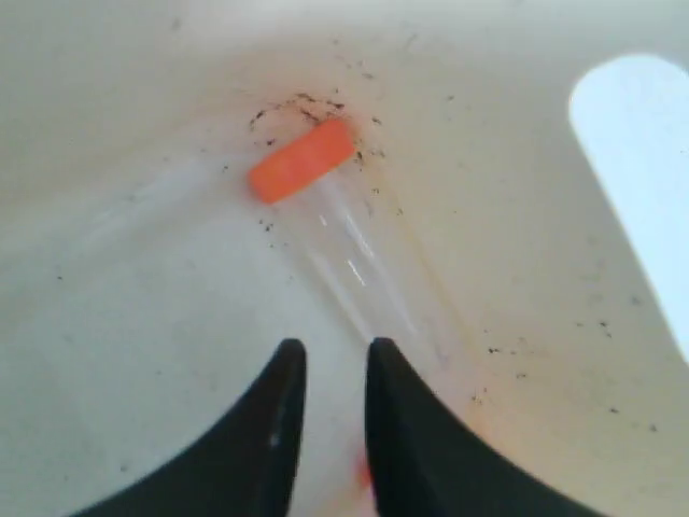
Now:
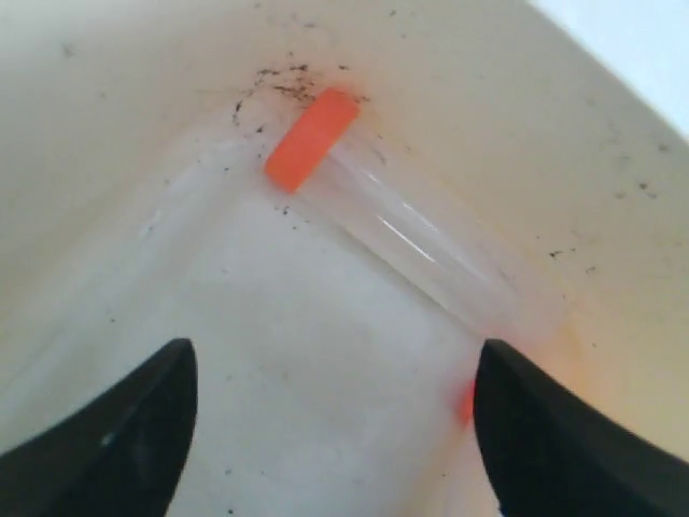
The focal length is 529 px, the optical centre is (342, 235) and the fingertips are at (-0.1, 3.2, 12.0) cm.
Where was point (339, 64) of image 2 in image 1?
[374, 116]
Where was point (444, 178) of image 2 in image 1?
[419, 248]
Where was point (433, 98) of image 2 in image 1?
[447, 179]
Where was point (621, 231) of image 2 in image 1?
[566, 353]
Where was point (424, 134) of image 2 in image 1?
[421, 204]
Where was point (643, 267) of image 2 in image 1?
[571, 390]
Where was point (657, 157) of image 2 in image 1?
[627, 307]
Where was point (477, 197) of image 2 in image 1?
[444, 277]
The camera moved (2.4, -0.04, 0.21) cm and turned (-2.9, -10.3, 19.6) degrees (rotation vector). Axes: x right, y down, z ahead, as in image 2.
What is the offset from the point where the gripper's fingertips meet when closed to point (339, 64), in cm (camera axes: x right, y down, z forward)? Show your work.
In image 1: (374, 116)
Lens distortion: small
With the camera's turn undone = (374, 116) rotated by (2.9, 10.3, -19.6) degrees = (422, 65)
Parallax in x = 422 − 339 = 83 px
Pixels from centre = 422 − 342 = 80 px
Depth = (focal length × move right − pixels from centre × move ahead) / parallax = (529 × 2.4 − 80 × 0.21) / 83 = (1269.6 − 16.8) / 83 = 1252.8 / 83 = 15.1 cm
Right of the camera = (x − centre x) × depth / focal length = (339 − 342) × 15.1 / 529 = -0.1 cm
Down from the camera = (y − centre y) × depth / focal length = (64 − 235) × 15.1 / 529 = -4.9 cm
Offset = (right, down, depth) − fingertips = (-0.1, -4.9, 15.1) − (-0.1, 3.2, 12.0) = (0.0, -8.1, 3.1) cm
Would closing now pinch that exact spot? no
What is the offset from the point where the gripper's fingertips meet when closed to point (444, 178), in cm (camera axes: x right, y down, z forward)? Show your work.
In image 1: (419, 248)
Lens distortion: small
With the camera's turn undone = (419, 248) rotated by (2.9, 10.3, -19.6) degrees = (513, 177)
Parallax in x = 513 − 444 = 69 px
Pixels from centre = 513 − 342 = 171 px
Depth = (focal length × move right − pixels from centre × move ahead) / parallax = (529 × 2.4 − 171 × 0.21) / 69 = (1269.6 − 35.91) / 69 = 1233.69 / 69 = 17.9 cm
Right of the camera = (x − centre x) × depth / focal length = (444 − 342) × 17.9 / 529 = 3.5 cm
Down from the camera = (y − centre y) × depth / focal length = (178 − 235) × 17.9 / 529 = -1.9 cm
Offset = (right, down, depth) − fingertips = (3.5, -1.9, 17.9) − (-0.1, 3.2, 12.0) = (3.6, -5.1, 5.9) cm
Would closing now pinch that exact spot? no
